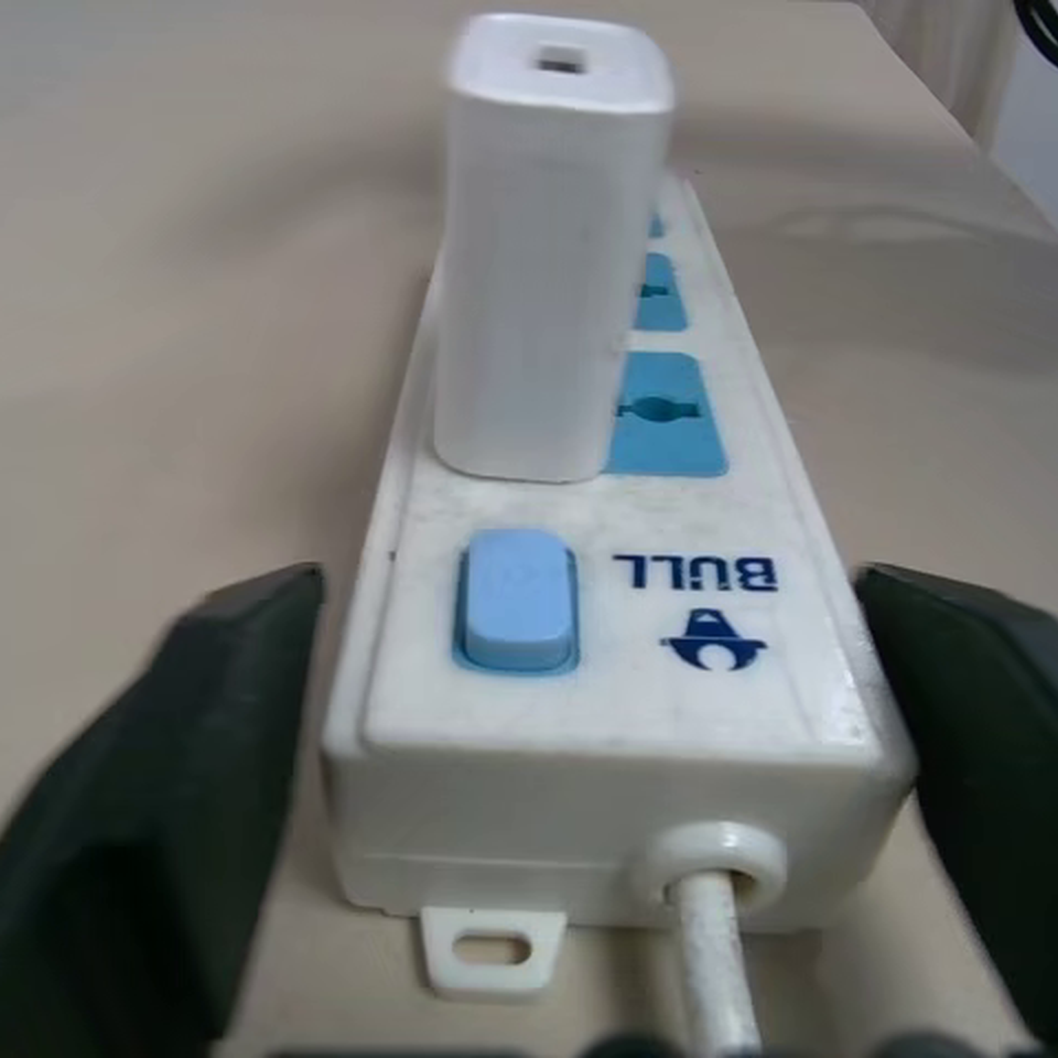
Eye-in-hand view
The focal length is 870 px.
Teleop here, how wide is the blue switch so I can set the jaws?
0.5 inches
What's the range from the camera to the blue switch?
3.6 inches
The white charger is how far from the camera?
3.4 inches
